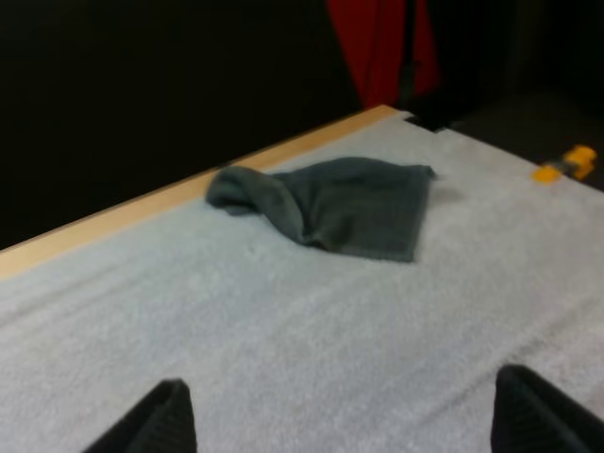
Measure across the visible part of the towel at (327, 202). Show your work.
True size: about 26.8 cm
Endpoints: (209, 187), (423, 215)
Size in the image = sqrt((423 - 209)^2 + (215 - 187)^2) = 216 px
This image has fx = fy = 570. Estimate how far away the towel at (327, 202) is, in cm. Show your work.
Depth = focal length * true size / size in the image = 570 * 26.8 / 216 = 70.7 cm
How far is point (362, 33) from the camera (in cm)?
115.5
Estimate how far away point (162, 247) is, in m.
0.655
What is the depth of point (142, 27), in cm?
93.2
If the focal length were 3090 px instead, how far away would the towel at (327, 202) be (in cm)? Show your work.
Depth = focal length * true size / size in the image = 3090 * 26.8 / 216 = 383.4 cm
